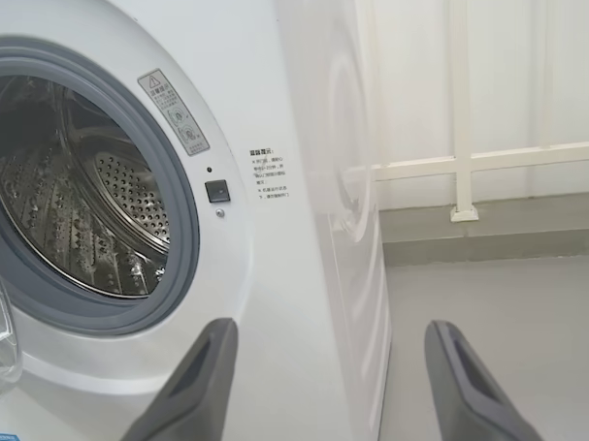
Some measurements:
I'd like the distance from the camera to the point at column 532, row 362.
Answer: Its depth is about 78.1 cm.
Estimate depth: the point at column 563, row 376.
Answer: I'd say 73.1 cm.
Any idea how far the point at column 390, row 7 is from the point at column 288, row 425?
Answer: About 92.1 cm.
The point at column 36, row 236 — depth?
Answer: It's about 64.8 cm away.
